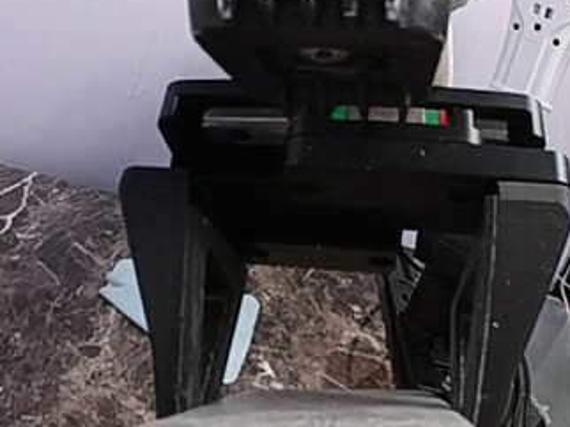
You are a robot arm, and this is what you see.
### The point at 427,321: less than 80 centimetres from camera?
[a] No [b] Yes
b

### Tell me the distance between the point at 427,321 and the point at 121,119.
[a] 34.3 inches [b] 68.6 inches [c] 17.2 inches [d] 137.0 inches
c

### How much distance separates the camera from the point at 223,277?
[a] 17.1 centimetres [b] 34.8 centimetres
a

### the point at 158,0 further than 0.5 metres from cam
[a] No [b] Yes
b

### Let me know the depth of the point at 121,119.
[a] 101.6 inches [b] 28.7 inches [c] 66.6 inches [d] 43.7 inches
b

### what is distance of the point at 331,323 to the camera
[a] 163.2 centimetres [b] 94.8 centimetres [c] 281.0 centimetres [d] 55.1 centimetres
d

